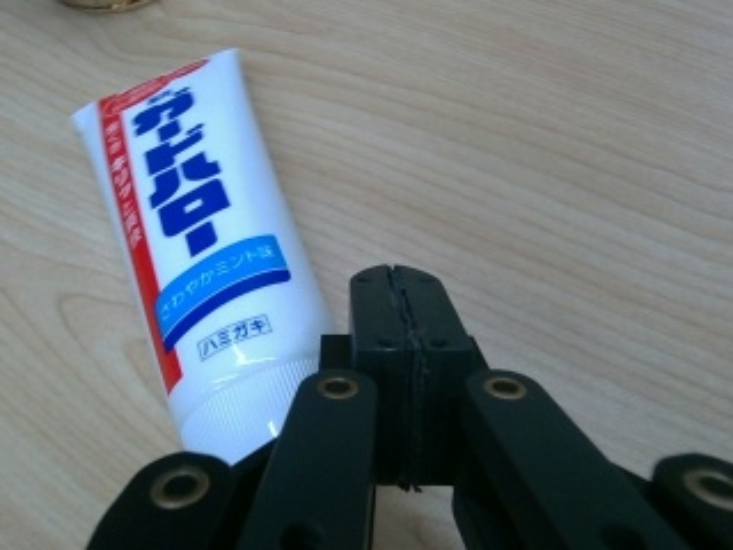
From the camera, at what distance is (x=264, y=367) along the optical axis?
0.352 feet

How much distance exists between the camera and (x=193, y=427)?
0.114m

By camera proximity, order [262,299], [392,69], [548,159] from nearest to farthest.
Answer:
1. [262,299]
2. [548,159]
3. [392,69]

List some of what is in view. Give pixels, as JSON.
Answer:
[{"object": "tube", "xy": [191, 225]}]

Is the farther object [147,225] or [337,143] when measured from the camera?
[337,143]

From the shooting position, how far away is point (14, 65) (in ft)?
0.628

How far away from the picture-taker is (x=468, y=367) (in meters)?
0.077

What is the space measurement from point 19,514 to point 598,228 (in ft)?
0.568

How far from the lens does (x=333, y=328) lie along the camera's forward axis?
13.0 centimetres

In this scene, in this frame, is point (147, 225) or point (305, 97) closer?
point (147, 225)

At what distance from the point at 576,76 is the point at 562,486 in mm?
164

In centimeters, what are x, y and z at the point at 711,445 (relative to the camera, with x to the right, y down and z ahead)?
(8.3, 4.1, 12.2)

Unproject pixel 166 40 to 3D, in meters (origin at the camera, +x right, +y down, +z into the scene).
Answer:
(-0.080, -0.093, 0.194)

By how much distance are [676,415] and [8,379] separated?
0.579ft

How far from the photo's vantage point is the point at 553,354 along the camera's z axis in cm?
13.3

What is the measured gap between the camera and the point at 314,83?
18.0cm

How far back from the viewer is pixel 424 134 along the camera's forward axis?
168mm

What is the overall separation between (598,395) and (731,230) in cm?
6.7
